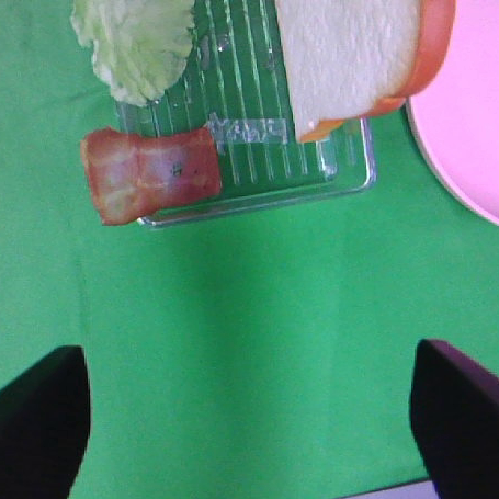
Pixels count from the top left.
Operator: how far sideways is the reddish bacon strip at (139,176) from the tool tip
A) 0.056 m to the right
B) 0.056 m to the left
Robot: B)
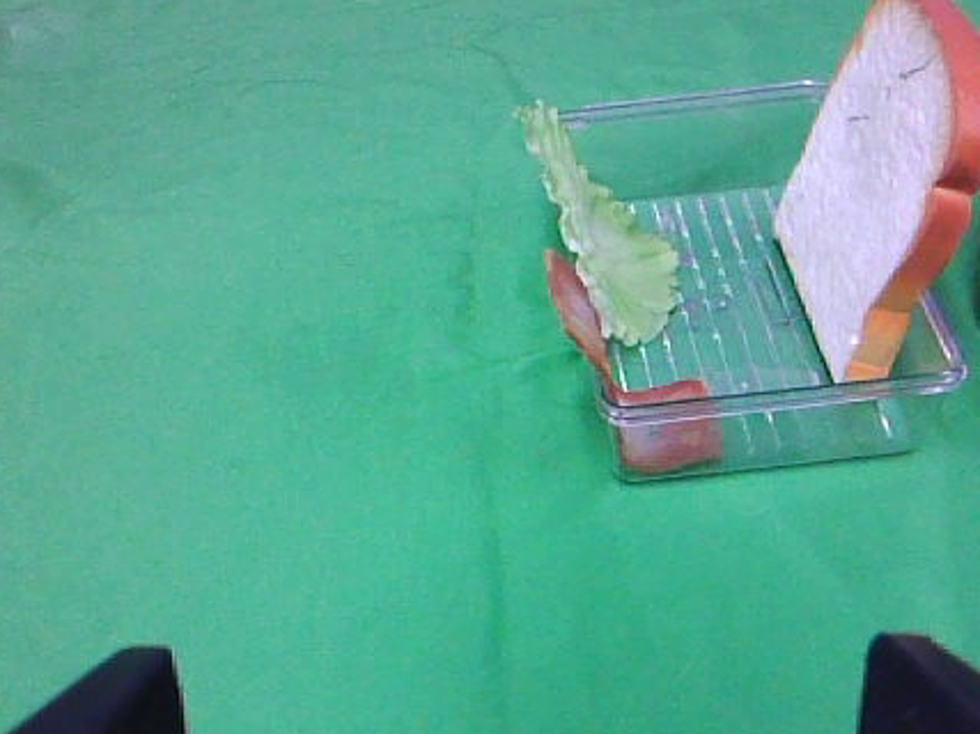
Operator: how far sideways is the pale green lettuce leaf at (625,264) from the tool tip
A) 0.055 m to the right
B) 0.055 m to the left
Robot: A)
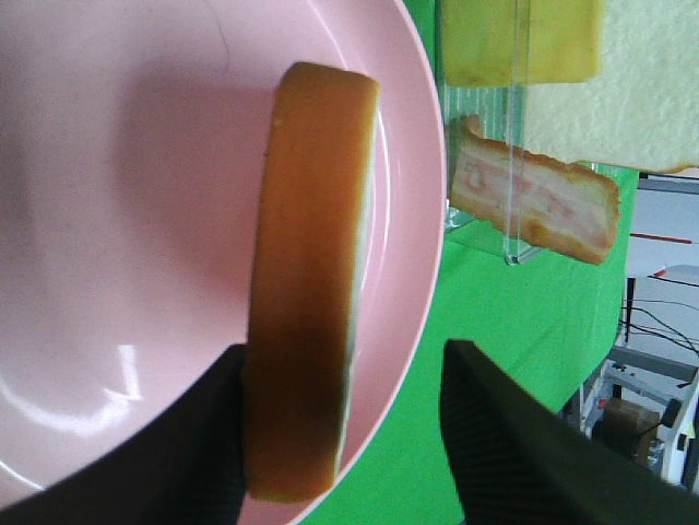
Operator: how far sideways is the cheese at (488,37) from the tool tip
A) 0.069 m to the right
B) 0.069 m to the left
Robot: A)
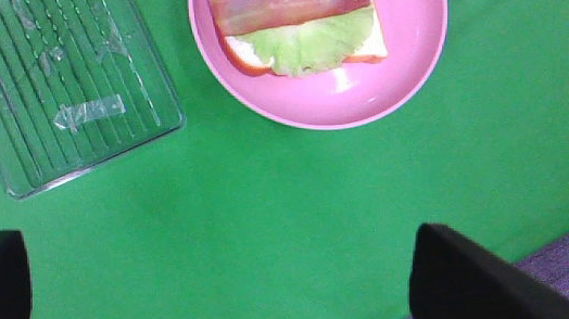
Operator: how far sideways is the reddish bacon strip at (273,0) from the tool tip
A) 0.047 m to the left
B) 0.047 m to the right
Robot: B)
